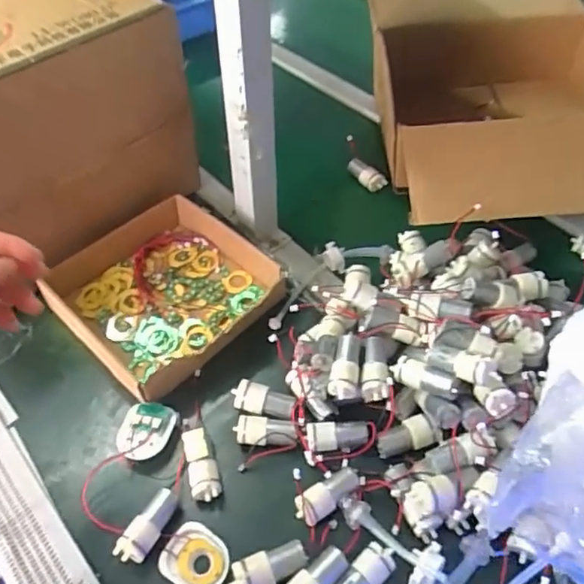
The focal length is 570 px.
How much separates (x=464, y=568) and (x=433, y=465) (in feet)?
0.276

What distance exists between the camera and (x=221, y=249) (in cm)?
75.4

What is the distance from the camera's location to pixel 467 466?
1.739ft

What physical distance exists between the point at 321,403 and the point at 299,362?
4.9cm

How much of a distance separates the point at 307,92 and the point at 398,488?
785 millimetres

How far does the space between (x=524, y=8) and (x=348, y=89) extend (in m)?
0.344

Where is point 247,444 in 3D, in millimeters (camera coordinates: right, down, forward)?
(-44, 151, 583)

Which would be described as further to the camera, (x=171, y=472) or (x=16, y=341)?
(x=16, y=341)

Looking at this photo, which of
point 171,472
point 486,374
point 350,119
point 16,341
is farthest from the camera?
point 350,119

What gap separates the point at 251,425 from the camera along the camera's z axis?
582 mm

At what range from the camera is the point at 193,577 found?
515 mm

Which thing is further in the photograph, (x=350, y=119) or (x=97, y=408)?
(x=350, y=119)

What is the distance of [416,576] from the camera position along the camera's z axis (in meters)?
0.488

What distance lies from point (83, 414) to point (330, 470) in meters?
0.264

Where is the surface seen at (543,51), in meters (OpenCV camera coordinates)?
(0.441, -0.421, 0.984)

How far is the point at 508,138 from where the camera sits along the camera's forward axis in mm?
945

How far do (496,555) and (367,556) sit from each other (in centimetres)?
11.1

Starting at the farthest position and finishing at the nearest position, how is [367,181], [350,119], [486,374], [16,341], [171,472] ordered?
1. [350,119]
2. [367,181]
3. [16,341]
4. [171,472]
5. [486,374]

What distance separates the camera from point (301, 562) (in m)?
0.504

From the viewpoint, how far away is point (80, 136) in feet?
2.232

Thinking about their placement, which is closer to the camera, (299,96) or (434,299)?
(434,299)

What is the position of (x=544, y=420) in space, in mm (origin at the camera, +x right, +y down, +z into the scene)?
(189, 96, 442)

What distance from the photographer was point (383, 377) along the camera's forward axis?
56.4 cm
